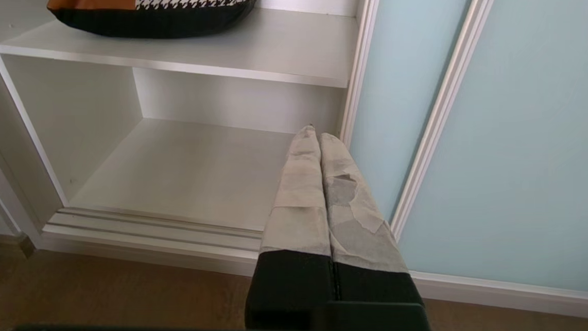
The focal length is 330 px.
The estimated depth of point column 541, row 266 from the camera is 32.5 inches.
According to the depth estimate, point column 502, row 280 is 34.7 inches from the camera.
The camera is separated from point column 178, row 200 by 40.0 inches.
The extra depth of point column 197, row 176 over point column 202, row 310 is 10.3 inches.
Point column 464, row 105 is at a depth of 23.3 inches.
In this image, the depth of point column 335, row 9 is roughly 39.7 inches.
